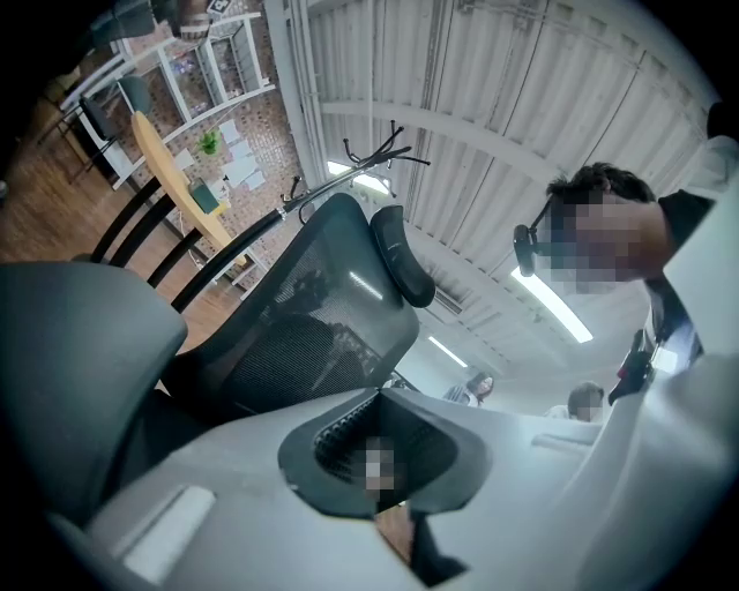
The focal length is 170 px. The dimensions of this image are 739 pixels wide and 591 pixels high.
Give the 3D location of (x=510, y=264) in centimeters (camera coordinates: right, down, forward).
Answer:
(174.9, -42.5, 188.1)

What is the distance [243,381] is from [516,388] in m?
4.207

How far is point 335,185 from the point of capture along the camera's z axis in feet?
1.864

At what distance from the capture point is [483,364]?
335.3cm

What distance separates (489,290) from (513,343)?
1368 millimetres

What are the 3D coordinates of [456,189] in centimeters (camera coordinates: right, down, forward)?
(97.2, -128.1, 175.5)

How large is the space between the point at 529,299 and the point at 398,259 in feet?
8.269

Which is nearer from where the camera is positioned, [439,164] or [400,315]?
[400,315]

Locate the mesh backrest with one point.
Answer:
(301, 336)

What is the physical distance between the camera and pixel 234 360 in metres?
0.213

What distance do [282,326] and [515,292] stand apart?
2.807m

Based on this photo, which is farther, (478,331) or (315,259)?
(478,331)

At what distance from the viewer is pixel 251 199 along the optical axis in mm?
2282

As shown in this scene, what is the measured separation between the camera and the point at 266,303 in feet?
0.807

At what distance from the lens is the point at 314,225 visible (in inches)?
11.91

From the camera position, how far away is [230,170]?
0.672 metres

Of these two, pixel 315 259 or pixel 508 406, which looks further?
pixel 508 406

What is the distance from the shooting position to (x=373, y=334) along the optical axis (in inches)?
18.35
